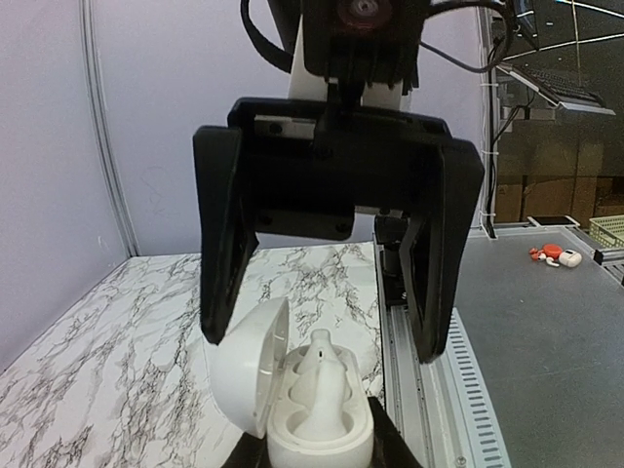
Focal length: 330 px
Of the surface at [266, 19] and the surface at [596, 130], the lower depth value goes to the surface at [266, 19].
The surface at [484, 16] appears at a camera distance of 553 millimetres.
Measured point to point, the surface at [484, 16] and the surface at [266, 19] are 499 millimetres apart.
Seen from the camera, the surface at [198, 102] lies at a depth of 740 millimetres.
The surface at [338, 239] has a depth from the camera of 175 millimetres.
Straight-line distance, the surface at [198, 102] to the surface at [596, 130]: 2948 millimetres.
